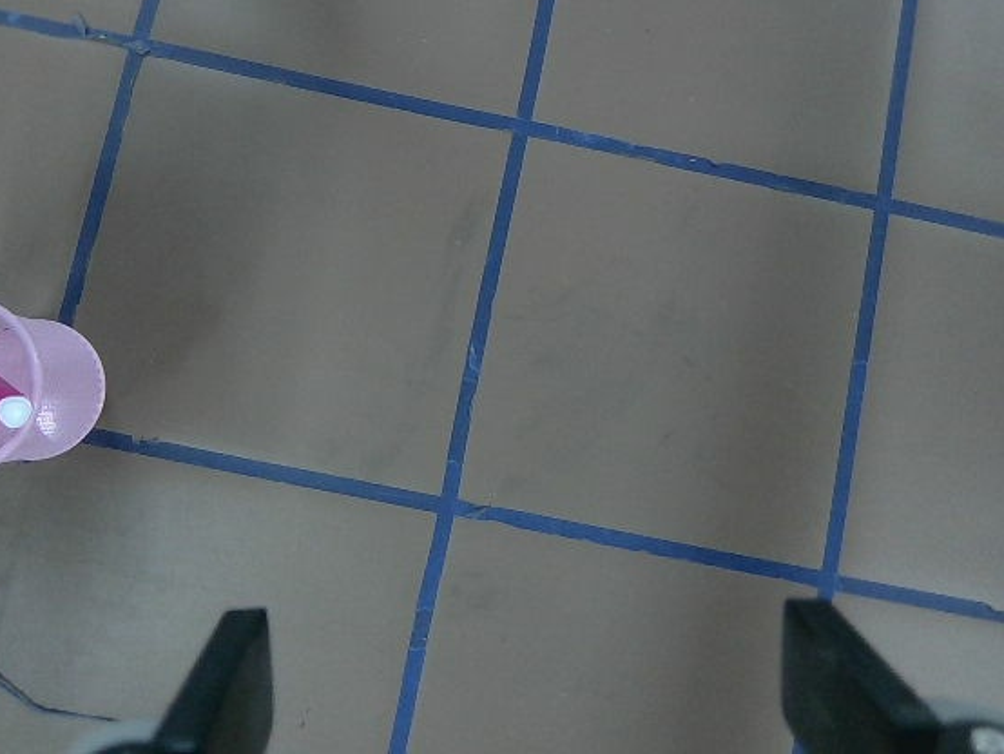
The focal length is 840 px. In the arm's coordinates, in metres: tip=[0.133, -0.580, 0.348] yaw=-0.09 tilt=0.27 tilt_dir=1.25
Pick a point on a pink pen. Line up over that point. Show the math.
Pink pen: at (9, 414)
Spot straight below the gripper: (446, 505)
Error right in the image ≈ -0.206 m
Error up in the image ≈ 0.053 m
Image right, in the arm's axes = (cos(yaw), sin(yaw)) = (cos(-0.09), sin(-0.09)) = (0.996, -0.090)
Image up, in the arm's axes = (-sin(yaw), cos(yaw)) = (0.090, 0.996)
Move = error right × image right + error up × image up = -0.206 × (0.996, -0.090) + 0.053 × (0.090, 0.996) = (-0.200, 0.071) m
Target = tip + move = (0.133, -0.580) + (-0.200, 0.071) = (-0.067, -0.509) m
Length of the move = √((-0.200)² + 0.071²) = 0.212 m
Lined up already (within 0.02 m)? 0.212 ≥ 0.02, so no
